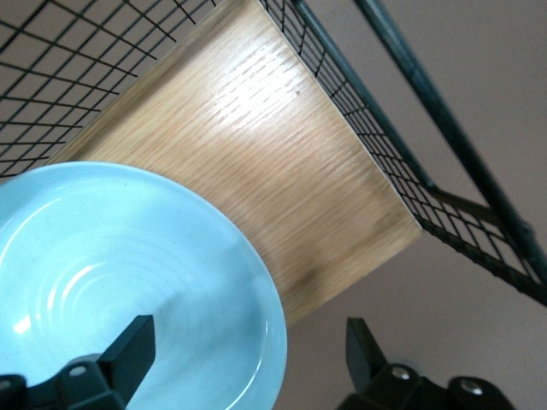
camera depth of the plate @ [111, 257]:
173 millimetres.
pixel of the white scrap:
White scrap not found.
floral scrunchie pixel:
Floral scrunchie not found.
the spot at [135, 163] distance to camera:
171 millimetres.
